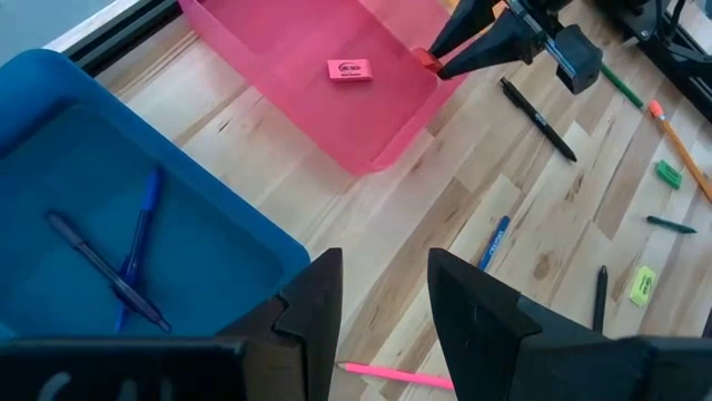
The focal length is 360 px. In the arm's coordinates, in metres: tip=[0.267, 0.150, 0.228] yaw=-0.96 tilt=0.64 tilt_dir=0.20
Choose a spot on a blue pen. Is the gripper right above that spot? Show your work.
Blue pen: at (497, 235)
Where the gripper would land: (295, 280)
Error right in the image: about 0.226 m
Error up in the image: about 0.052 m
Image right, in the arm's axes = (cos(yaw), sin(yaw)) = (cos(-0.96), sin(-0.96)) = (0.574, -0.819)
Image up, in the arm's axes = (-sin(yaw), cos(yaw)) = (0.819, 0.574)
Move = error right * image right + error up * image up = 0.226 * (0.574, -0.819) + 0.052 * (0.819, 0.574) = (0.172, -0.155) m
Goal = tip + move = (0.267, 0.150) + (0.172, -0.155) = (0.439, -0.005) m
Length of the move = sqrt(0.172^2 + (-0.155)^2) = 0.232 m
Lined up (within 0.02 m)? 0.232 >= 0.02, so no
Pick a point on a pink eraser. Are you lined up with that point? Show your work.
Pink eraser: at (347, 70)
Where the gripper would land: (295, 280)
Error right in the image: about 0.046 m
Error up in the image: about 0.222 m
Image right, in the arm's axes = (cos(yaw), sin(yaw)) = (cos(-0.96), sin(-0.96)) = (0.574, -0.819)
Image up, in the arm's axes = (-sin(yaw), cos(yaw)) = (0.819, 0.574)
Move = error right * image right + error up * image up = 0.046 * (0.574, -0.819) + 0.222 * (0.819, 0.574) = (0.208, 0.090) m
Goal = tip + move = (0.267, 0.150) + (0.208, 0.090) = (0.475, 0.240) m
Length of the move = sqrt(0.208^2 + 0.090^2) = 0.227 m
Lined up (within 0.02 m)? 0.227 >= 0.02, so no
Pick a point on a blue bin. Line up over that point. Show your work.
Blue bin: at (82, 150)
Where the gripper would land: (295, 280)
Error right in the image: about -0.185 m
Error up in the image: about 0.107 m
Image right, in the arm's axes = (cos(yaw), sin(yaw)) = (cos(-0.96), sin(-0.96)) = (0.574, -0.819)
Image up, in the arm's axes = (-sin(yaw), cos(yaw)) = (0.819, 0.574)
Move = error right * image right + error up * image up = -0.185 * (0.574, -0.819) + 0.107 * (0.819, 0.574) = (-0.019, 0.213) m
Goal = tip + move = (0.267, 0.150) + (-0.019, 0.213) = (0.248, 0.363) m
Length of the move = sqrt((-0.019)^2 + 0.213^2) = 0.214 m
Lined up before the move (within 0.02 m)? 0.214 >= 0.02, so no
